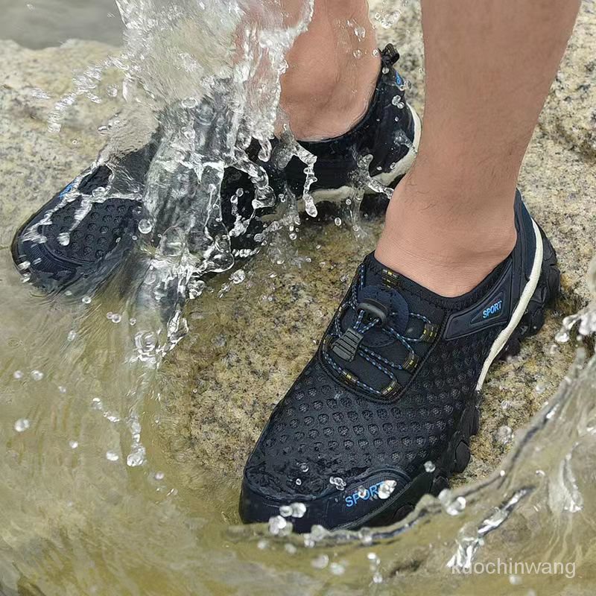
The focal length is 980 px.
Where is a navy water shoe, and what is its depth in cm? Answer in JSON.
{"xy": [119, 215], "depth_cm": 62.9}
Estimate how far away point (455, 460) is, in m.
0.552
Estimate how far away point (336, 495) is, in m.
0.518
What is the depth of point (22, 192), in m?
0.712
